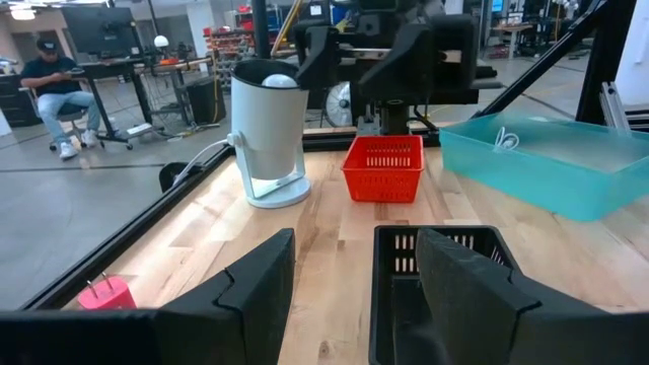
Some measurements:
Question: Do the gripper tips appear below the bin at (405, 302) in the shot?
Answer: No.

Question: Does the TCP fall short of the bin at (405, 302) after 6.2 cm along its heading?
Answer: yes

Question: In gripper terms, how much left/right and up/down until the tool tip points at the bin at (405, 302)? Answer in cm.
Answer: 6.0 cm to the right and 14.8 cm down, roughly.

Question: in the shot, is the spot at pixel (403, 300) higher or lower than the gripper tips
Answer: In the shot, the spot at pixel (403, 300) appears lower than the gripper tips.

